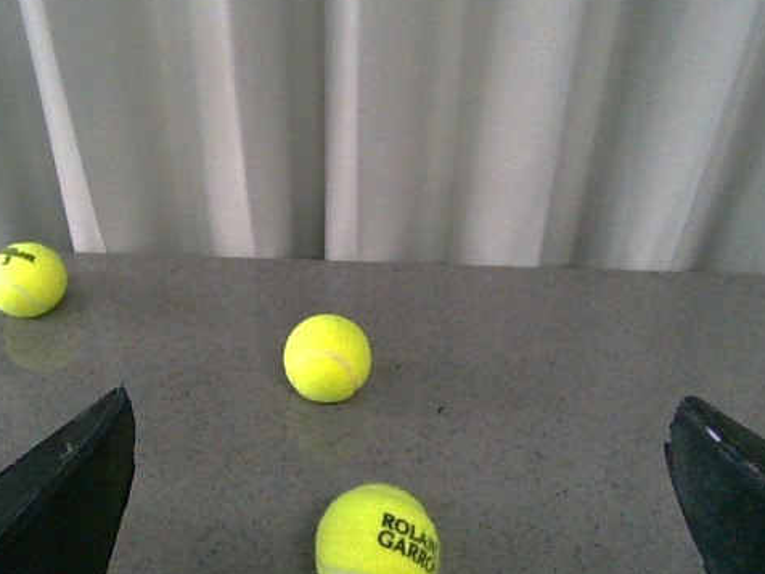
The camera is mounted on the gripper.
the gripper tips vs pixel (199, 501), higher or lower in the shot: higher
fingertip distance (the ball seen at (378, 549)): 10.2 in
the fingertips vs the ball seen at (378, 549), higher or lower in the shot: higher
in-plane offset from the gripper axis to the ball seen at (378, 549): right by 0.5 in, then down by 8.7 in
